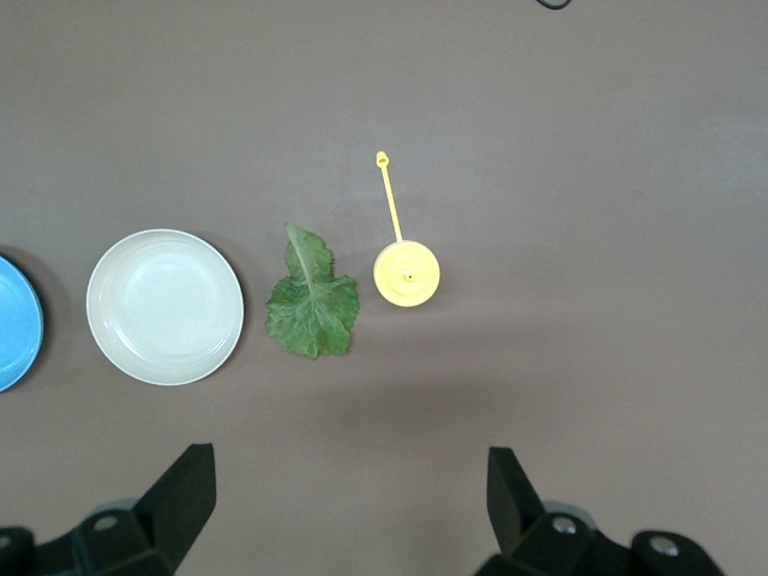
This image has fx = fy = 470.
Hey, is the hand aimed at the yellow squeeze bottle to within about 0.02 m? Yes or no?
Answer: no
Do I correct left or right to get aligned with the crinkled green lettuce leaf?
Answer: left
What is the remaining forward travel for the fingers to reach the yellow squeeze bottle?
Answer: 0.282 m
The crinkled green lettuce leaf: how far in front of the fingers, along the direction the hand points?
Answer: 0.424 m
